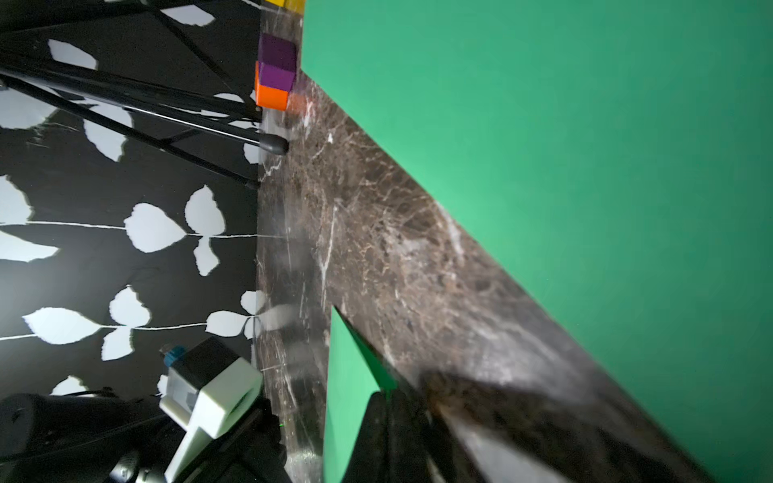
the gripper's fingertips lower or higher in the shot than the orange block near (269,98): Lower
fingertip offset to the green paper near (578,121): Right 3.3 cm, up 8.5 cm, back 1.2 cm
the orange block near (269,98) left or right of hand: Left
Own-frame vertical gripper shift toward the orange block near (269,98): Up
